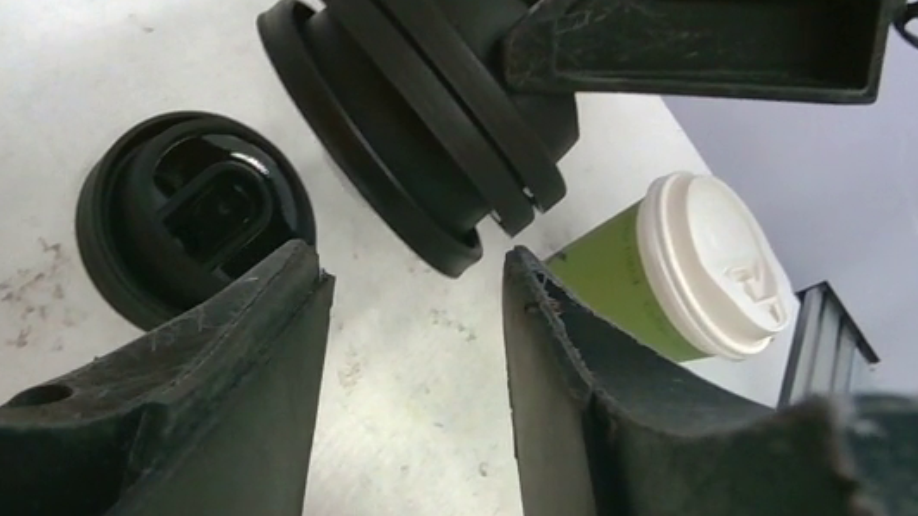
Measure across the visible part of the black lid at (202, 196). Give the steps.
Actual size ≈ 8.5 cm
Edges: (83, 259), (284, 155)
Size in the image = √((284 − 83)² + (259 − 155)²) = 226 px
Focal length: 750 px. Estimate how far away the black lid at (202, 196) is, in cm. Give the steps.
Depth = focal length × actual size / size in the image = 750 × 8.5 / 226 = 28.2 cm
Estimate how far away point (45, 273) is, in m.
0.253
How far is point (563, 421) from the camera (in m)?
0.072
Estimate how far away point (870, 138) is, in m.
0.630
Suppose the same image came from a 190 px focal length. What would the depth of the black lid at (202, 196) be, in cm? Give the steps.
Depth = focal length × actual size / size in the image = 190 × 8.5 / 226 = 7.1 cm
